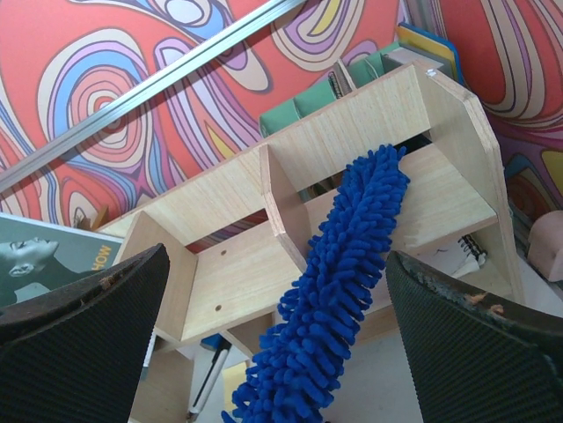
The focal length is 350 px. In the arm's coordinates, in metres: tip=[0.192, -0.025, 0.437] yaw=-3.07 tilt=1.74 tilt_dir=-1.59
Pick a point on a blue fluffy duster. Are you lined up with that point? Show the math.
Blue fluffy duster: pixel (292, 379)
Where the gripper would land, going straight down: (403, 417)
Gap right in the picture ≈ -0.062 m
Gap up in the picture ≈ 0.016 m
Picture right, in the arm's axes = (cos(yaw), sin(yaw)) = (cos(-3.07), sin(-3.07)) = (-0.997, -0.072)
Picture up, in the arm's axes = (-sin(yaw), cos(yaw)) = (0.072, -0.997)
Move = gap right · picture right + gap up · picture up = -0.062 · (-0.997, -0.072) + 0.016 · (0.072, -0.997) = (0.063, -0.011) m
New position = tip + move = (0.192, -0.025) + (0.063, -0.011) = (0.255, -0.036) m
Distance to move = √(0.063² + (-0.011)²) = 0.064 m
Lined up (within 0.02 m)? 0.064 ≥ 0.02, so no
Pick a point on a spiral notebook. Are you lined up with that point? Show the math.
Spiral notebook: pixel (460, 257)
Where the gripper would land, going straight down: (403, 417)
Gap right in the picture ≈ 0.097 m
Gap up in the picture ≈ 0.198 m
Picture right, in the arm's axes = (cos(yaw), sin(yaw)) = (cos(-3.07), sin(-3.07)) = (-0.997, -0.072)
Picture up, in the arm's axes = (-sin(yaw), cos(yaw)) = (0.072, -0.997)
Move = gap right · picture right + gap up · picture up = 0.097 · (-0.997, -0.072) + 0.198 · (0.072, -0.997) = (-0.082, -0.204) m
New position = tip + move = (0.192, -0.025) + (-0.082, -0.204) = (0.110, -0.229) m
Distance to move = √((-0.082)² + (-0.204)²) = 0.220 m
Lined up (within 0.02 m)? 0.220 ≥ 0.02, so no
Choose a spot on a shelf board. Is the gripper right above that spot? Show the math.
Shelf board: pixel (244, 272)
Where the gripper would land, going straight down: (403, 417)
Gap right in the picture ≈ -0.150 m
Gap up in the picture ≈ 0.192 m
Picture right, in the arm's axes = (cos(yaw), sin(yaw)) = (cos(-3.07), sin(-3.07)) = (-0.997, -0.072)
Picture up, in the arm's axes = (-sin(yaw), cos(yaw)) = (0.072, -0.997)
Move = gap right · picture right + gap up · picture up = -0.150 · (-0.997, -0.072) + 0.192 · (0.072, -0.997) = (0.163, -0.181) m
New position = tip + move = (0.192, -0.025) + (0.163, -0.181) = (0.355, -0.206) m
Distance to move = √(0.163² + (-0.181)²) = 0.244 m
Lined up (within 0.02 m)? 0.244 ≥ 0.02, so no
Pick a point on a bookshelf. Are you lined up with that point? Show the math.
Bookshelf: pixel (456, 194)
Where the gripper would land, going straight down: (403, 417)
Gap right in the picture ≈ 0.111 m
Gap up in the picture ≈ 0.192 m
Picture right, in the arm's axes = (cos(yaw), sin(yaw)) = (cos(-3.07), sin(-3.07)) = (-0.997, -0.072)
Picture up, in the arm's axes = (-sin(yaw), cos(yaw)) = (0.072, -0.997)
Move = gap right · picture right + gap up · picture up = 0.111 · (-0.997, -0.072) + 0.192 · (0.072, -0.997) = (-0.097, -0.199) m
New position = tip + move = (0.192, -0.025) + (-0.097, -0.199) = (0.095, -0.224) m
Distance to move = √((-0.097)² + (-0.199)²) = 0.221 m
Lined up (within 0.02 m)? 0.221 ≥ 0.02, so no
